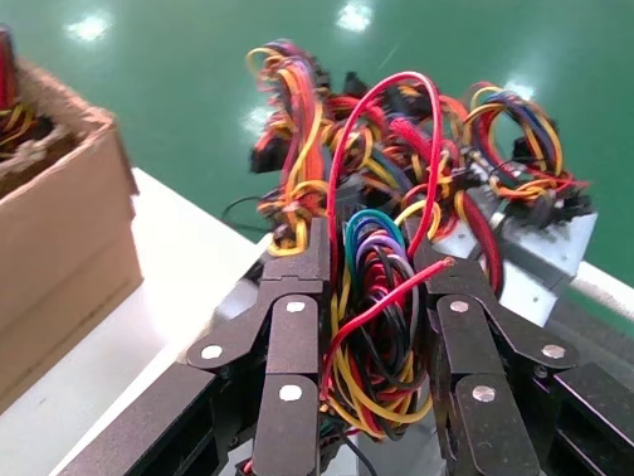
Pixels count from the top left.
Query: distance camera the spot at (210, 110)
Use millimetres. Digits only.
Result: 1823
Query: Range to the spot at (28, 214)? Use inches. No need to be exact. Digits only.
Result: 18
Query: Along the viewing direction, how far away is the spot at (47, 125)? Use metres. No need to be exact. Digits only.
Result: 0.54
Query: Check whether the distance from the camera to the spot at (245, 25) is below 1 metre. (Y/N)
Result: N
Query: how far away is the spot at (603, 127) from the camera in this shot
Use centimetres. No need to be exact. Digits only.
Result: 199
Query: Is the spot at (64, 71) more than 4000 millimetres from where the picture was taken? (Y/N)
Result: N
